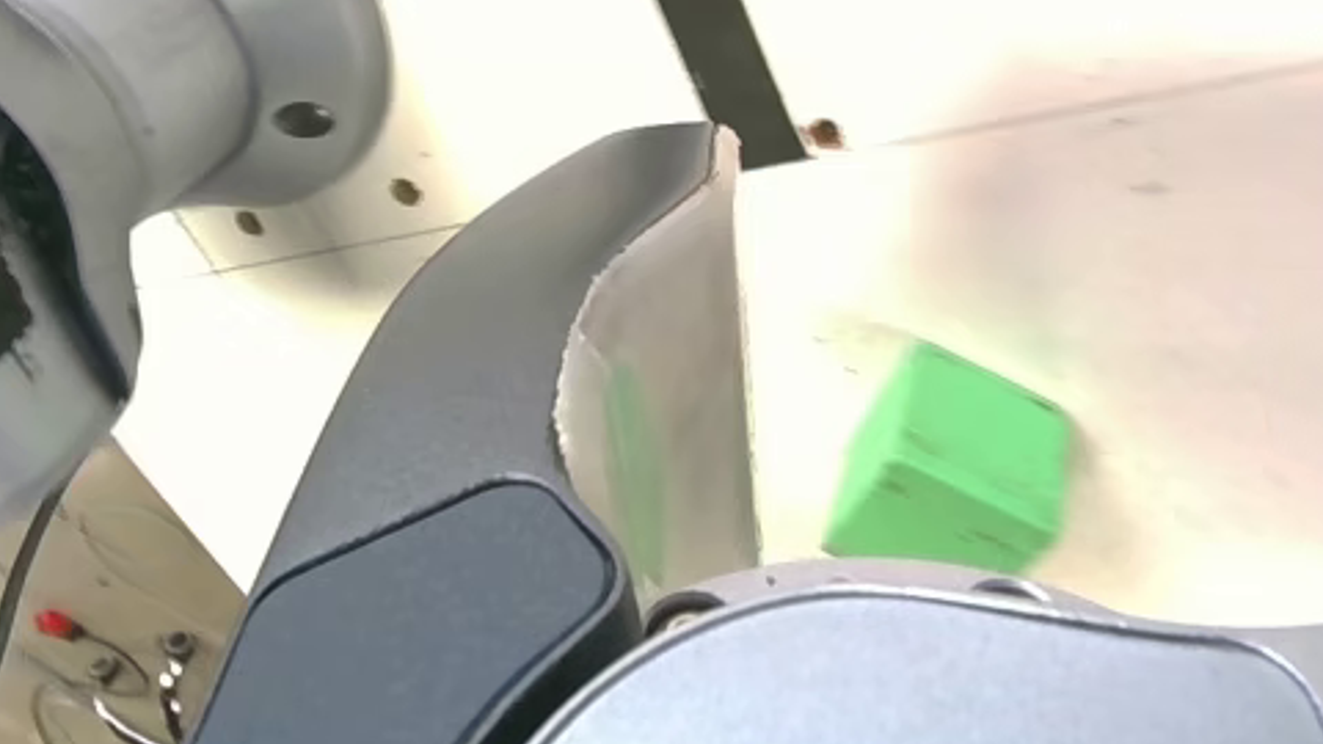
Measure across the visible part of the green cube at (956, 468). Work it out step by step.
Real span ≈ 5.0 cm
Edge pixels: (852, 441), (1066, 497)
Apparent span = √((1066 - 852)² + (497 - 441)²) = 221 px
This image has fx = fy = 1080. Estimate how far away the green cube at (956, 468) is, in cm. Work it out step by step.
Depth = focal length × real span / apparent span = 1080 × 5.0 / 221 = 24.4 cm
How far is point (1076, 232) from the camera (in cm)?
23.1
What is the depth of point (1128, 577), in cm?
28.5
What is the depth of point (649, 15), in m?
0.23
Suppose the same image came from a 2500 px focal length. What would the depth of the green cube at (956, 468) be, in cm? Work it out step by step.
Depth = focal length × real span / apparent span = 2500 × 5.0 / 221 = 56.6 cm
